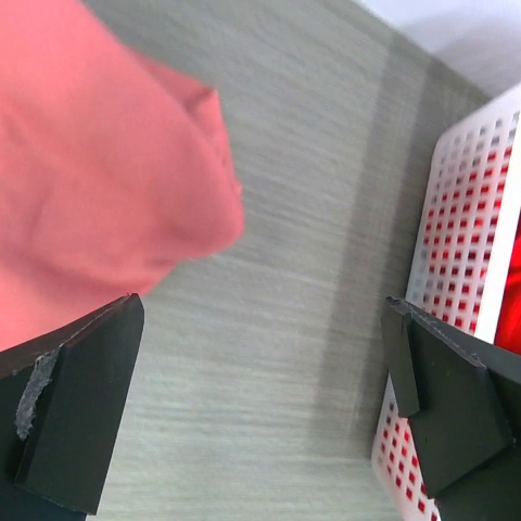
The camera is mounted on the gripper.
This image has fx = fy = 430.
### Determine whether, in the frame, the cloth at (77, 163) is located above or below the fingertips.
above

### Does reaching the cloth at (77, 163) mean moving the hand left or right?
left

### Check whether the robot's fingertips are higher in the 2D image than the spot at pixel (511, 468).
yes

